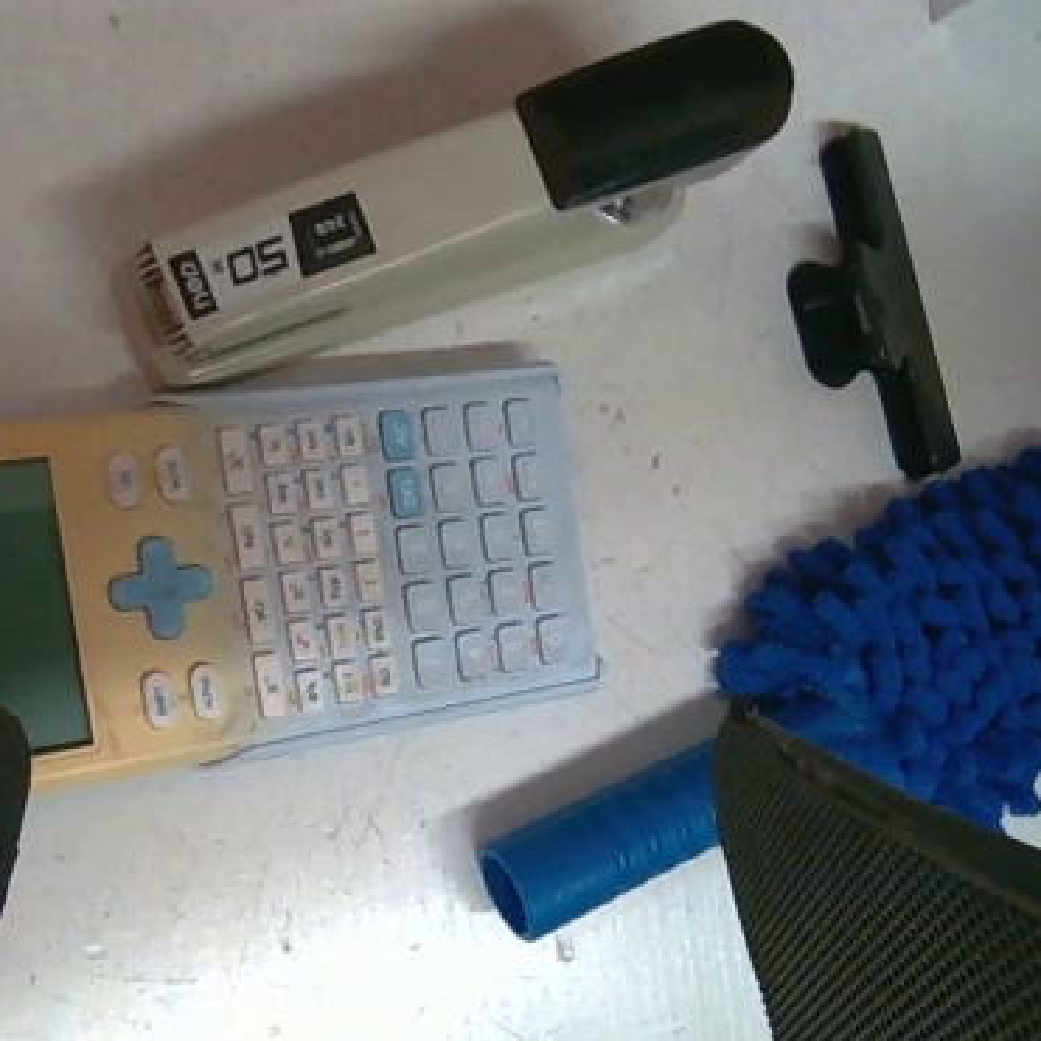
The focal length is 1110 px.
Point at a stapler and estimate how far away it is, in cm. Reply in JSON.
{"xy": [450, 197], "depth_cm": 22.3}
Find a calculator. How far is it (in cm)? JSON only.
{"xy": [225, 559], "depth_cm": 23.6}
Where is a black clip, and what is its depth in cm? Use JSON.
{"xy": [876, 296], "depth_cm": 29.6}
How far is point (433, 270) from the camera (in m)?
0.232
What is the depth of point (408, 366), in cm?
26.8
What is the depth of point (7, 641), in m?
0.221
